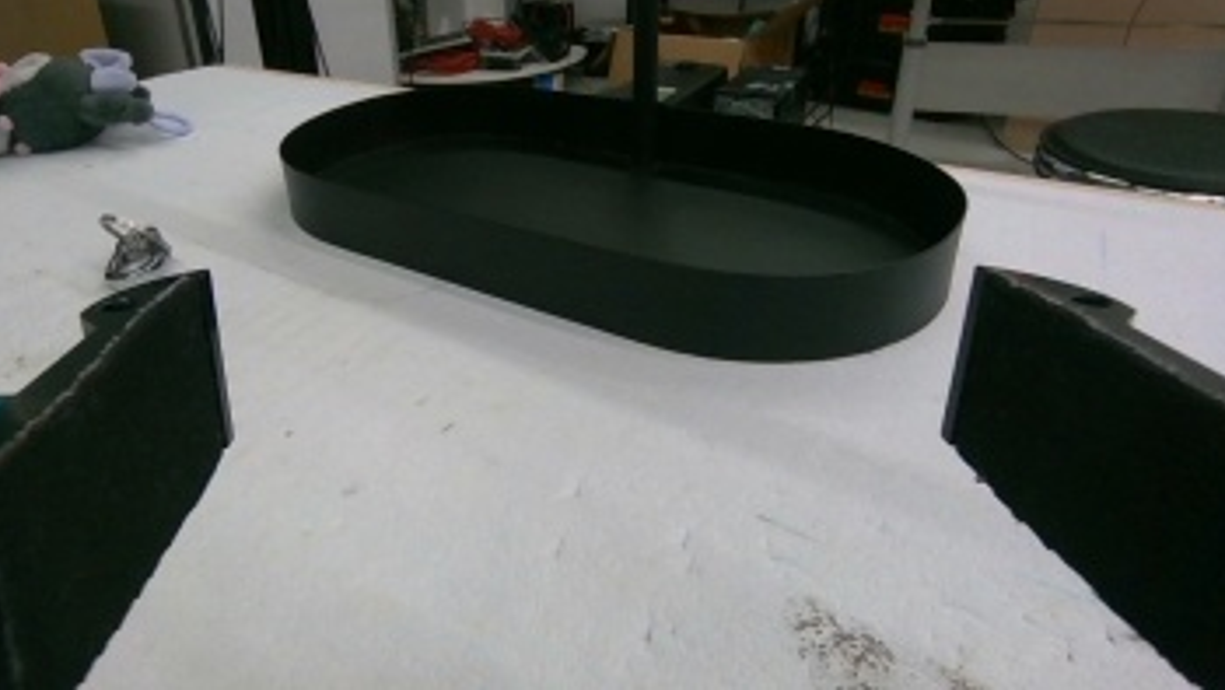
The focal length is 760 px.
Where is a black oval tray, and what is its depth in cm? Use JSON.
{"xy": [747, 243], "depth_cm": 29.8}
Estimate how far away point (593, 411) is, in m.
0.211
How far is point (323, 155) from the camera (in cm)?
39.2
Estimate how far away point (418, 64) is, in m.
2.800
